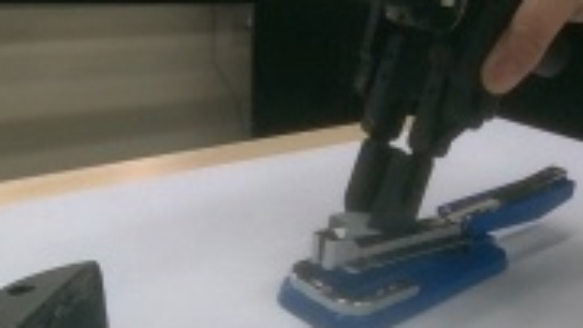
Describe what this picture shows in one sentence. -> A black robotic gripper, with a person's finger visible beside it, reaches down to a blue stapler on a white surface.
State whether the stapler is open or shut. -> Open, with its top swung back
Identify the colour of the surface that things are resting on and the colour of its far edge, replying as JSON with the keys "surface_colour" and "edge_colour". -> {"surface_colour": "white", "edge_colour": "light tan"}
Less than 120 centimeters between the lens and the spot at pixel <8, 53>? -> no
